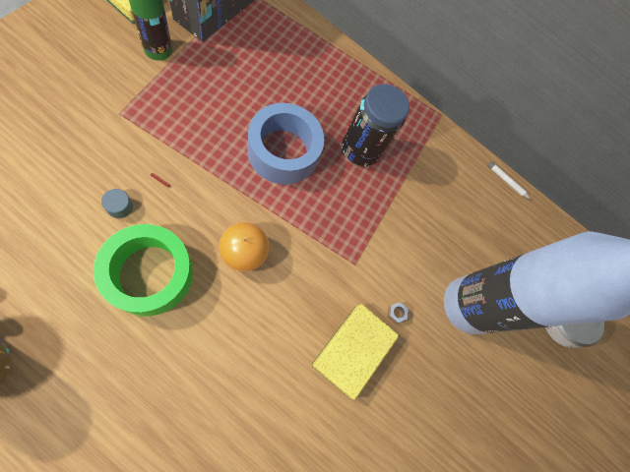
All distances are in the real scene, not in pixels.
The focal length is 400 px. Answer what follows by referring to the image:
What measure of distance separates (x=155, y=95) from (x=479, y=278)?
541mm

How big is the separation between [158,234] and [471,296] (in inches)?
16.29

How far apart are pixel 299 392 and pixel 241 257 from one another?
0.195 meters

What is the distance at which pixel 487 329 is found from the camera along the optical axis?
54.0cm

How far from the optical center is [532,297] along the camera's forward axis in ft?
1.399

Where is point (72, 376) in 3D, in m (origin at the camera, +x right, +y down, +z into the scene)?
(-0.294, 0.170, 0.484)

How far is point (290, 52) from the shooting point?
0.682m

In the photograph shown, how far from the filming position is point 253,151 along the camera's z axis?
565 mm

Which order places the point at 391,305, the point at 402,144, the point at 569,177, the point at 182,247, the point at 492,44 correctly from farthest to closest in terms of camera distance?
1. the point at 569,177
2. the point at 492,44
3. the point at 402,144
4. the point at 391,305
5. the point at 182,247

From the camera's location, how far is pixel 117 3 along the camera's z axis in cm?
62.4

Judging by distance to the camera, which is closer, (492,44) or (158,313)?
(158,313)

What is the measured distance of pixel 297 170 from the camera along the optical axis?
570 millimetres

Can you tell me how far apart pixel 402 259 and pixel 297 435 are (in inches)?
11.27

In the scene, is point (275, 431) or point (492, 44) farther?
point (492, 44)

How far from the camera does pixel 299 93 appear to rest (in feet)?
2.170

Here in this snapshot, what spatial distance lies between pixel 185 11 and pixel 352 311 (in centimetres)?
52.2

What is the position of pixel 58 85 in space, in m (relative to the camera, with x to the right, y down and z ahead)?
(-0.377, -0.222, 0.589)

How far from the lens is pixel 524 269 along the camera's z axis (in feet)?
1.442

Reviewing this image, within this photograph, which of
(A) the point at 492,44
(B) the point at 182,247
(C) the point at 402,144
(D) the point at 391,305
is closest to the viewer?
(B) the point at 182,247

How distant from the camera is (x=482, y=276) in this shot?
0.520 meters

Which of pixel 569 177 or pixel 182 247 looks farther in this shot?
pixel 569 177

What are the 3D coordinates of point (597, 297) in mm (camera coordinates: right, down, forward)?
(258, 56, 366)

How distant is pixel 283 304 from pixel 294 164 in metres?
0.197
